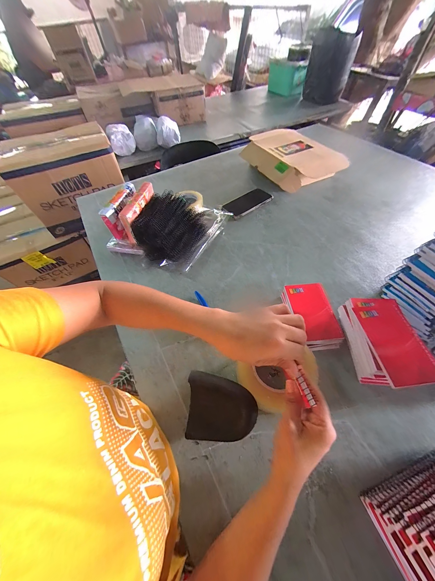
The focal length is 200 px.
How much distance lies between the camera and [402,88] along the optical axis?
60.32 inches

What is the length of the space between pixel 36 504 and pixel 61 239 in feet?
4.751

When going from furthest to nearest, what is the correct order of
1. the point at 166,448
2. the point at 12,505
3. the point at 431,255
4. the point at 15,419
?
the point at 431,255 → the point at 166,448 → the point at 15,419 → the point at 12,505

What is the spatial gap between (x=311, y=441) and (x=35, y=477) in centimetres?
25.8

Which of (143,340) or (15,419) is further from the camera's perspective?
(143,340)

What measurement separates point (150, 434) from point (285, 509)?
0.601ft

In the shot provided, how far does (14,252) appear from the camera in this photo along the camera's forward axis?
4.062 feet

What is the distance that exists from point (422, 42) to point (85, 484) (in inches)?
105.46

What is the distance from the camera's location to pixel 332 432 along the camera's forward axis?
23.3 centimetres

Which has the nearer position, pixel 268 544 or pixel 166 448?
pixel 268 544

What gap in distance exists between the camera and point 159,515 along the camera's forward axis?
0.204 metres

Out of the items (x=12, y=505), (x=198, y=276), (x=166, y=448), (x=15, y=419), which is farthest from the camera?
(x=198, y=276)

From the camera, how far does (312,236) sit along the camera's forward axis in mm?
598

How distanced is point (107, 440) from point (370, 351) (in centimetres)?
38.6

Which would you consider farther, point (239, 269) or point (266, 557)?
point (239, 269)

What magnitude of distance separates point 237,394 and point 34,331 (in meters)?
0.275

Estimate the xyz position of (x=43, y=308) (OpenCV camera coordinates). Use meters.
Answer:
(-0.201, 0.021, 0.234)

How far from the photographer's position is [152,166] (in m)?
1.332

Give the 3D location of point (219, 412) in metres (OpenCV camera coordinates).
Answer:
(0.004, 0.189, 0.313)

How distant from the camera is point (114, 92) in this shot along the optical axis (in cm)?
148.6

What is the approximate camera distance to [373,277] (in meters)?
0.498

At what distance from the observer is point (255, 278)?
50.6 cm

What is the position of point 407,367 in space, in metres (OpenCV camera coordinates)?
(0.286, 0.116, 0.306)
